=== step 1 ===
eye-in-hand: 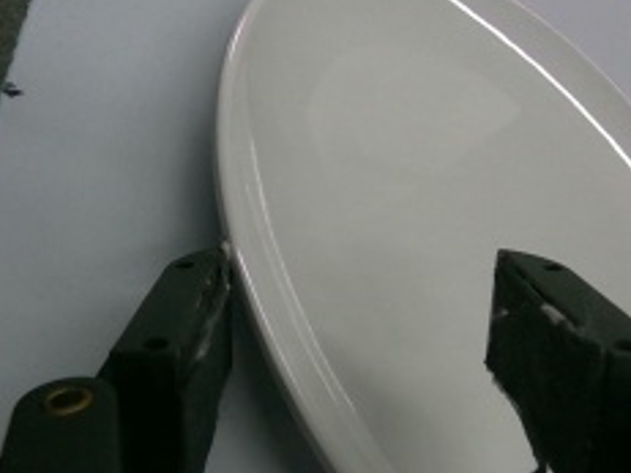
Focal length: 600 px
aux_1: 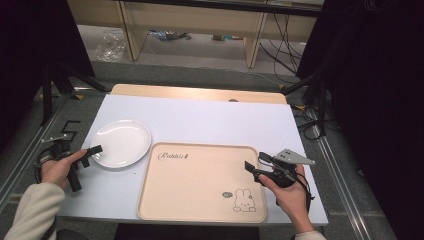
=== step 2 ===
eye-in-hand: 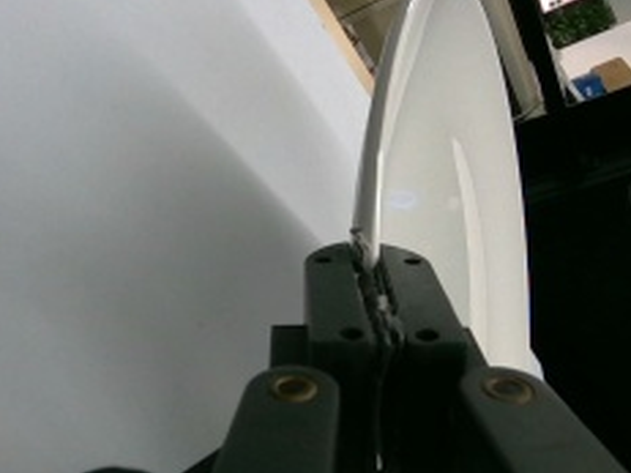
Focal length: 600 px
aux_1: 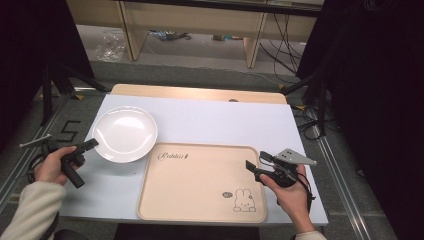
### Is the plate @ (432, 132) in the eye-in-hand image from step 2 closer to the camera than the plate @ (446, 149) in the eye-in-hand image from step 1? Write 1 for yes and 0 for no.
0

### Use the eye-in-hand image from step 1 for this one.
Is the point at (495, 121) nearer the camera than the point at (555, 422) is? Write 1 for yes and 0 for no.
0

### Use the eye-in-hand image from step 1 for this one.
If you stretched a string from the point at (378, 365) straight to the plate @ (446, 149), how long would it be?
About 79 millimetres

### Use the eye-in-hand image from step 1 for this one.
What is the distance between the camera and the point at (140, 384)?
About 60 millimetres

